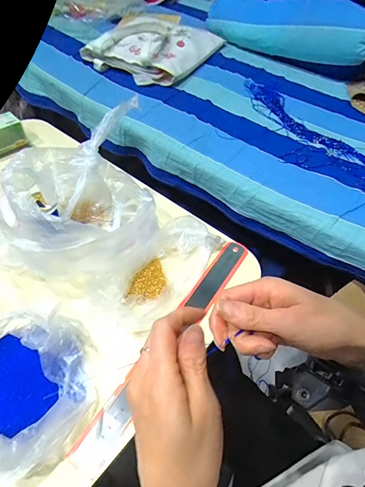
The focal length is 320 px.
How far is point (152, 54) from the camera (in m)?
0.86
